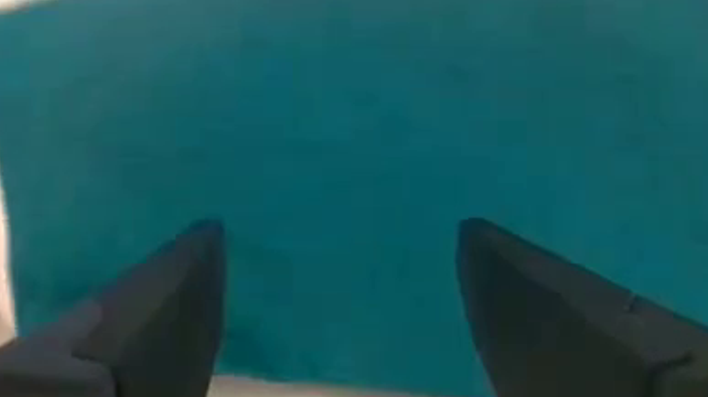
Question: Operator question: is the napkin at pixel (441,81) on the right of the gripper? True or false?
Answer: True.

Question: How far in the gripper's pointing direction does the napkin at pixel (441,81) lie beyond the fingertips?
Answer: 5.2 centimeters.

Question: Please tell me if, in the camera image, the end effector must shift up or down to be aimed at the napkin at pixel (441,81).
Answer: Up.

